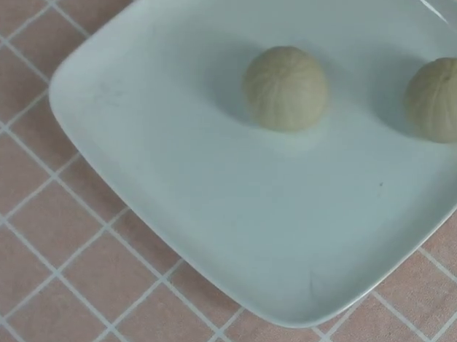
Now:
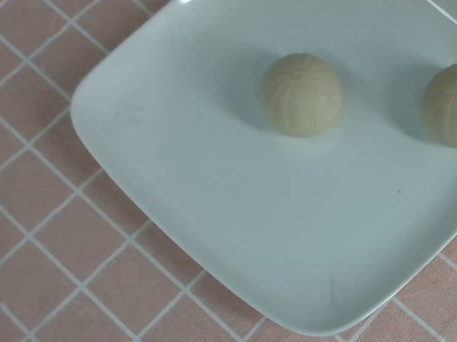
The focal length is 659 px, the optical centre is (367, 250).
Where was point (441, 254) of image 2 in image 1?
[421, 248]
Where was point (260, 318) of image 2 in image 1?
[238, 308]
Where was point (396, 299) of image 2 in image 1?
[375, 292]
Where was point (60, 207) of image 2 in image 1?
[35, 192]
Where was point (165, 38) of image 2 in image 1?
[147, 23]
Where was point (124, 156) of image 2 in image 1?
[102, 141]
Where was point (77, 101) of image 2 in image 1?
[56, 84]
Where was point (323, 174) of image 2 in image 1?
[305, 165]
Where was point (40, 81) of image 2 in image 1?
[18, 63]
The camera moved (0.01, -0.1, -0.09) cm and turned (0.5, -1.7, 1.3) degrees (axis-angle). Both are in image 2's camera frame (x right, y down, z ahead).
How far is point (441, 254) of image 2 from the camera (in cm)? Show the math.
Same point in image 1: (421, 248)
Lens distortion: small
With the camera's turn undone = (421, 248) rotated by (-0.5, 1.7, -1.3) degrees = (441, 252)
Parallax in y = 252 - 254 = -2 px, too small to triangulate
Depth: about 40.6 cm
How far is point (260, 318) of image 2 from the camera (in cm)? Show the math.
Same point in image 1: (238, 308)
Lens distortion: small
With the camera's turn undone = (238, 308) rotated by (-0.5, 1.7, -1.3) degrees = (259, 316)
Parallax in y = 316 - 318 = -2 px, too small to triangulate
Depth: about 39.5 cm
